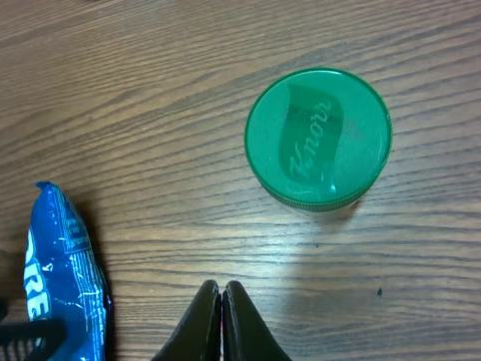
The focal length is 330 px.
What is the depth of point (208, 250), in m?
0.238
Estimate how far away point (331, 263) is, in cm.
21.3
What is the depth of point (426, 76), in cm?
21.8
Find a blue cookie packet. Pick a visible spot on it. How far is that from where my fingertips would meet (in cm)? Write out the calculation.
Where the fingertips would meet: pixel (219, 298), depth ≈ 9.5 cm
Blue cookie packet: pixel (65, 284), depth ≈ 22.7 cm
Ahead = object depth − fingertip depth = 22.7 − 9.5 = 13.2 cm
Right of the fingertips ≈ -10.8 cm
Down from the fingertips ≈ 3.9 cm
Total distance = √(ahead² + right² + down²) = √(13.2² + (-10.8)² + 3.9²) = 17.5 cm
